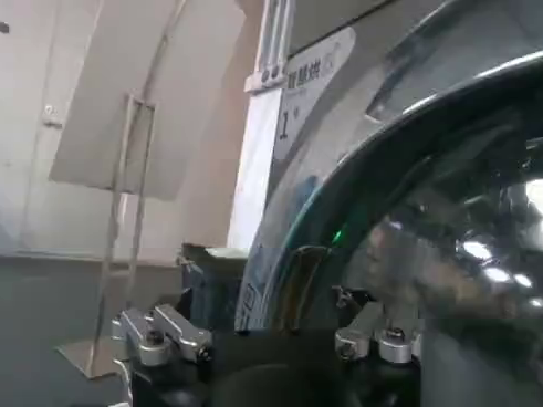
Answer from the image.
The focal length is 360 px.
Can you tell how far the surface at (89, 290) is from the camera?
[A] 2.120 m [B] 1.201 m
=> [A] 2.120 m
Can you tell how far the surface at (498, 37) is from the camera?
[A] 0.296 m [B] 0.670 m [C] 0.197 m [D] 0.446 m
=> [C] 0.197 m
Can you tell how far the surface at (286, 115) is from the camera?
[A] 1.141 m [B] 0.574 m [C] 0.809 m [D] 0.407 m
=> [D] 0.407 m
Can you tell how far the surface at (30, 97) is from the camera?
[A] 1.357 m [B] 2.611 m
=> [B] 2.611 m
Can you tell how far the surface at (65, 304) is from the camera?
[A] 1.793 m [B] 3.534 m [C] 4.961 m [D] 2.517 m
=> [A] 1.793 m
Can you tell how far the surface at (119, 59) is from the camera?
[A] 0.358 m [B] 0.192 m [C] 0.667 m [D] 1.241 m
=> [D] 1.241 m
